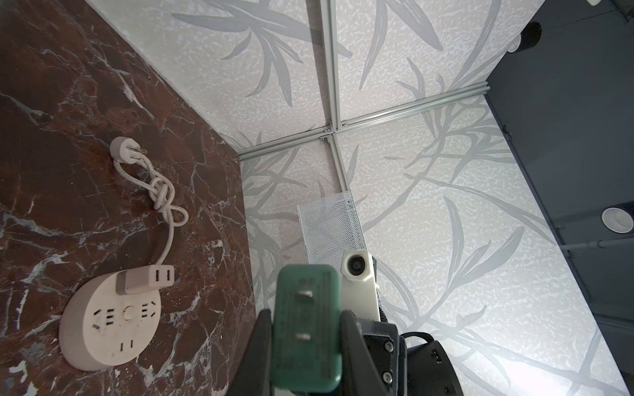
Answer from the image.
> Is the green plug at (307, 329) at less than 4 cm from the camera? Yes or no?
no
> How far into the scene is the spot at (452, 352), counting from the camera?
64.0 cm
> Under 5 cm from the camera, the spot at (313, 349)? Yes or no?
no
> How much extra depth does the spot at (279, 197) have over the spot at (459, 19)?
27.1 cm
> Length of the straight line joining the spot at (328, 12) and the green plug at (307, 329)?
55.1 cm
